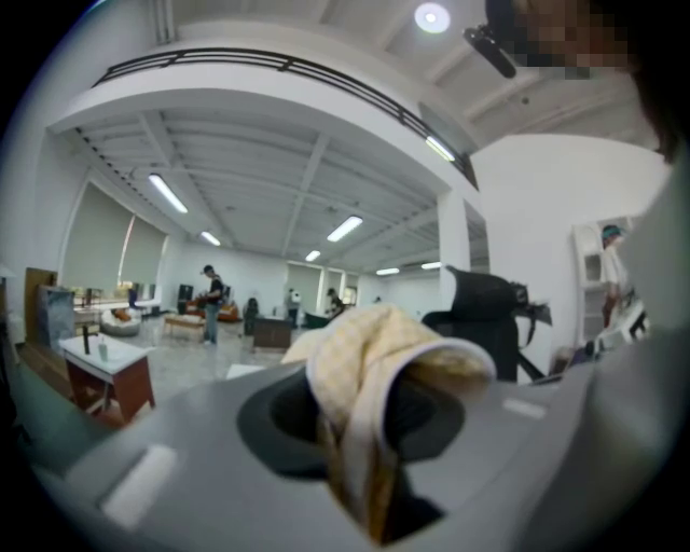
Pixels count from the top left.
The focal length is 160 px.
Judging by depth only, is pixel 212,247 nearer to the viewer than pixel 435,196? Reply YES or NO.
NO

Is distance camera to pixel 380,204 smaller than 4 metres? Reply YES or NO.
YES

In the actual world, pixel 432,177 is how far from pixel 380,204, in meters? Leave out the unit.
1.12

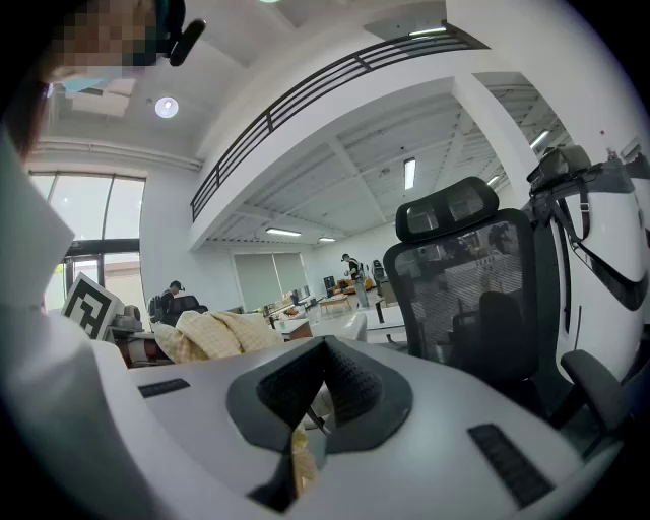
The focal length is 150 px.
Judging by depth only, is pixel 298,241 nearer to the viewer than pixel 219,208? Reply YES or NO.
NO

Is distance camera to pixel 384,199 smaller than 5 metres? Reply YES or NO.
YES

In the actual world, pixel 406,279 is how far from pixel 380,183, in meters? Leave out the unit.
3.14

